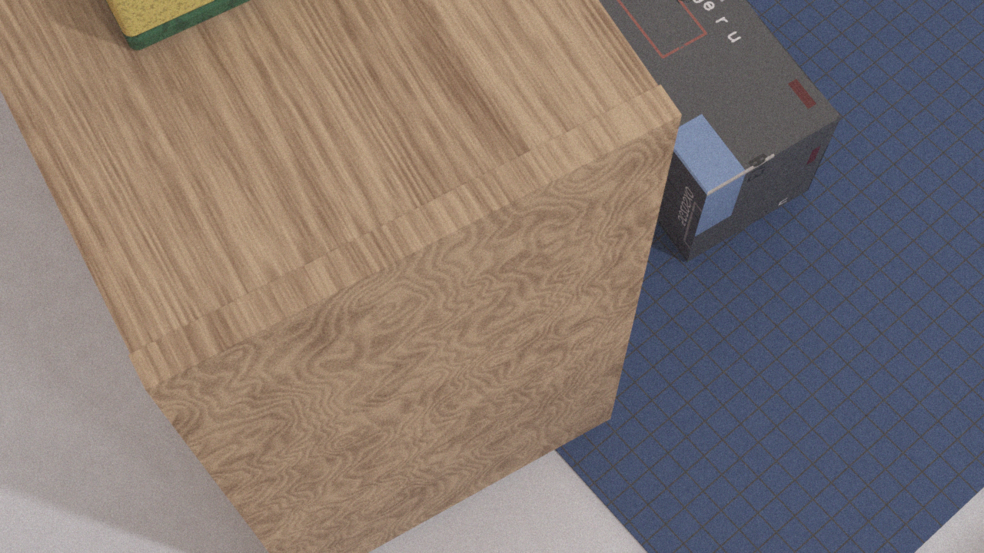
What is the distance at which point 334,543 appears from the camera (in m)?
0.571

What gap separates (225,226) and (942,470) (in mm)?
384

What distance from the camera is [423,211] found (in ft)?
1.207

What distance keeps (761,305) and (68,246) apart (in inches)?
12.85

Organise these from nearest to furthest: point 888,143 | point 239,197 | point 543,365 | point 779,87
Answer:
point 239,197
point 543,365
point 779,87
point 888,143

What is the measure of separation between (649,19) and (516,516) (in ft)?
0.744

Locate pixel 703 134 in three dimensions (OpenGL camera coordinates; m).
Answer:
(0.090, 0.061, -0.607)

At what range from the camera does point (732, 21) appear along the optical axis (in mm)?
629

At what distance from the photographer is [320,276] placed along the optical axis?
361 mm

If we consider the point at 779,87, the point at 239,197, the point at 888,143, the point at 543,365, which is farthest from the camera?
the point at 888,143

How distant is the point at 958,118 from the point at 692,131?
0.543 ft

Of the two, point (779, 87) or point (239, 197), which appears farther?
point (779, 87)

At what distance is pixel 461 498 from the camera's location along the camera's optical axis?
619 mm

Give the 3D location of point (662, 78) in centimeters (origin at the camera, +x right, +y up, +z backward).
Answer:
(7.4, 8.6, -61.8)

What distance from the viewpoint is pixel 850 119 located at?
2.273 ft

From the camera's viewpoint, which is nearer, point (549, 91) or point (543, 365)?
point (549, 91)

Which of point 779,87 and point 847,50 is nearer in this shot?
point 779,87

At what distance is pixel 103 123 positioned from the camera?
0.379 meters

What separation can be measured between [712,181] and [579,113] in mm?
230

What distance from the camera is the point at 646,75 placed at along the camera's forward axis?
0.383 m

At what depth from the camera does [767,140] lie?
606 mm

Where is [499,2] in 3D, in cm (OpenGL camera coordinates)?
(0.2, 7.6, -39.3)

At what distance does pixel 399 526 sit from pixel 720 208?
0.196 meters
